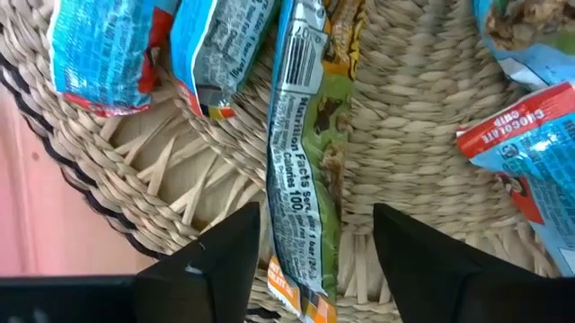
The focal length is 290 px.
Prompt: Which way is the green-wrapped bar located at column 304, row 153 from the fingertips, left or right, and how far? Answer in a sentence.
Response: The off-center distance of the green-wrapped bar located at column 304, row 153 from the gripper centerline is 0.6 centimeters left.

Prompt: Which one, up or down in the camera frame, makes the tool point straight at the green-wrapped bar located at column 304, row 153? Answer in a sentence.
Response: For the jaws to point directly at the green-wrapped bar located at column 304, row 153, the camera frame direction is up.

